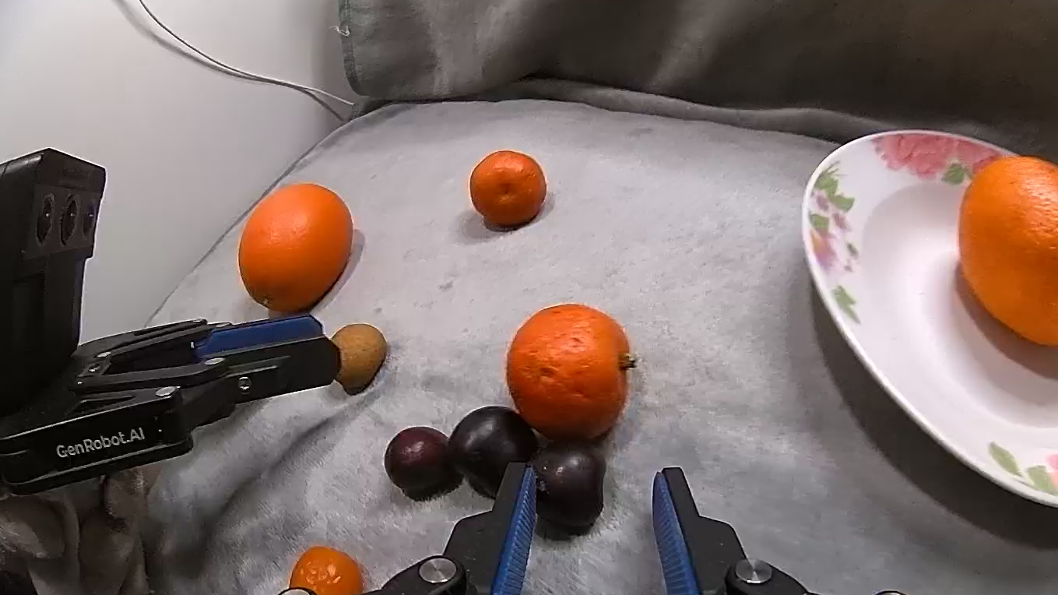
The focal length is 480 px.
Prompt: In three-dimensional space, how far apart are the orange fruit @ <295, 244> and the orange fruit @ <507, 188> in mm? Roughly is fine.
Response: 113 millimetres

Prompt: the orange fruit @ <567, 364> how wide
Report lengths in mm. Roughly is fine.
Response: 35 millimetres

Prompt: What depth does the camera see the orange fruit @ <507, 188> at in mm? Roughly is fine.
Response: 208 millimetres

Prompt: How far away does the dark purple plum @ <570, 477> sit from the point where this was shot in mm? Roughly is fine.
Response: 121 millimetres

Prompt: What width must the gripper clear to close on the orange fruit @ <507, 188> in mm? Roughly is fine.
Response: 36 millimetres

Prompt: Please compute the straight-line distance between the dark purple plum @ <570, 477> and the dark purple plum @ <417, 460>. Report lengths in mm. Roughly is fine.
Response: 49 millimetres

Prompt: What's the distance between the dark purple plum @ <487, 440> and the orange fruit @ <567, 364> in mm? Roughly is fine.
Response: 33 millimetres

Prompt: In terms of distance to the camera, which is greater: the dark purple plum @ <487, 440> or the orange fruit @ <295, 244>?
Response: the orange fruit

